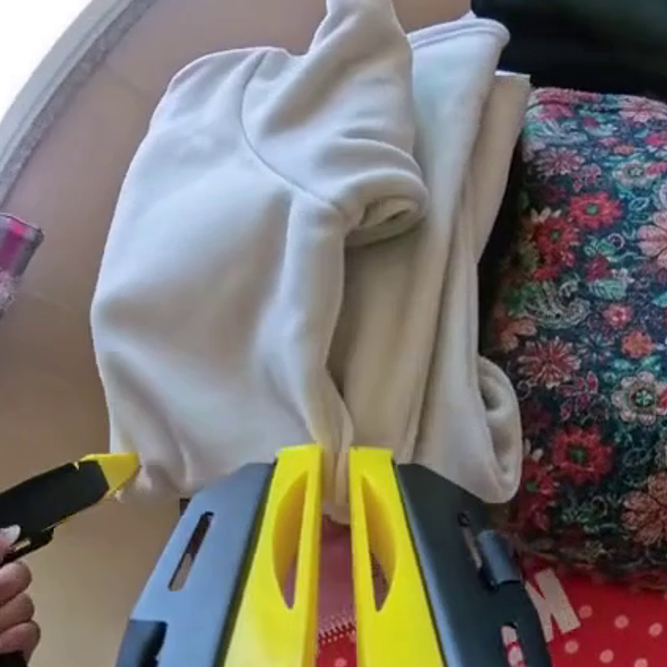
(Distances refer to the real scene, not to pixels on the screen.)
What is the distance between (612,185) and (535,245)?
0.068m

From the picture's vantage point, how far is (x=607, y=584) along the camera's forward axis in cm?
21.7

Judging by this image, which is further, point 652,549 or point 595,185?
point 595,185

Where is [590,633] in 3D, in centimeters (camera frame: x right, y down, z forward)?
(16.8, 17.6, 20.5)

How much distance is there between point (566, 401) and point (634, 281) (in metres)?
0.079

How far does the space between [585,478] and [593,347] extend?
0.225 ft

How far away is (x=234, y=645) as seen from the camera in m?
0.058

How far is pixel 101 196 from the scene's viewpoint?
1.017 metres

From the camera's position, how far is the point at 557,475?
204 millimetres

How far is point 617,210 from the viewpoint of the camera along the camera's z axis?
0.783 feet

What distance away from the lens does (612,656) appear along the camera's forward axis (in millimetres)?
189

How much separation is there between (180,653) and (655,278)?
265mm

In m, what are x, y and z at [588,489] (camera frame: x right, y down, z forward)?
(0.133, 0.072, 0.194)

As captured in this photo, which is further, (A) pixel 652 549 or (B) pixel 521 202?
(B) pixel 521 202

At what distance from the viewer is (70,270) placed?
1066mm

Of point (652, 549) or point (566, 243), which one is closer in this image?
point (652, 549)

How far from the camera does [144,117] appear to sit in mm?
942

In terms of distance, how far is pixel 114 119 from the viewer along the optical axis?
3.013 feet

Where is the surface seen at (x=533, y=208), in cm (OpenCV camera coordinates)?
(12.7, -8.7, 27.4)

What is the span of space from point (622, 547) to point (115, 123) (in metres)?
1.155

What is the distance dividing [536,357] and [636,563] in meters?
0.128
